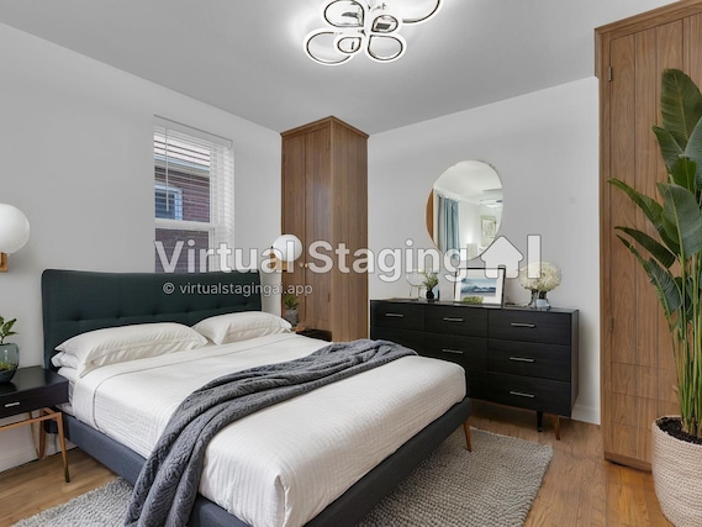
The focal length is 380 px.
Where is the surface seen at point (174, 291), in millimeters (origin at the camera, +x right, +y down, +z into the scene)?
(-1431, 230, 3042)

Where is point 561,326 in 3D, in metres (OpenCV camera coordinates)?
(1.51, 0.45, 2.68)

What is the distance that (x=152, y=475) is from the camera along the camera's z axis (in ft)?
4.68

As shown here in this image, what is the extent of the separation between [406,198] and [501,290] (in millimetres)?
1390

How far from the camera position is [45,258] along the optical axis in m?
2.47

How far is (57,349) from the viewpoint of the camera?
2385 mm

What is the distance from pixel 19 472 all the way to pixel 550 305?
386 cm

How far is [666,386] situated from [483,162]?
2215 millimetres

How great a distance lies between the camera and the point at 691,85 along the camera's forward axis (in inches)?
73.4

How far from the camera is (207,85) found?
3.10 m

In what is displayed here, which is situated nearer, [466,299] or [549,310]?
[549,310]

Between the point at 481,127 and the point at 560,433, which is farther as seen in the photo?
the point at 481,127

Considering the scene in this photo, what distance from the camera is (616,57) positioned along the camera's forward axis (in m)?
2.31

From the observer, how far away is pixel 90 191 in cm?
268

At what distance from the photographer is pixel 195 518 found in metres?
1.33

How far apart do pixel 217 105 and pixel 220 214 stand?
1.00 metres

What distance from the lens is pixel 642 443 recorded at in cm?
222

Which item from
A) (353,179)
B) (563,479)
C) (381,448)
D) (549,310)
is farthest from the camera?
(353,179)

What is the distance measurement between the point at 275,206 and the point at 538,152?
2.63m

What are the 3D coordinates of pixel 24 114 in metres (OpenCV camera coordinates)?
(-2.08, -0.95, 2.39)

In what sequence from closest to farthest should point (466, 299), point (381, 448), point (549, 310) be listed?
point (381, 448), point (549, 310), point (466, 299)

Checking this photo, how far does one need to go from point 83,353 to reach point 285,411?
1441mm
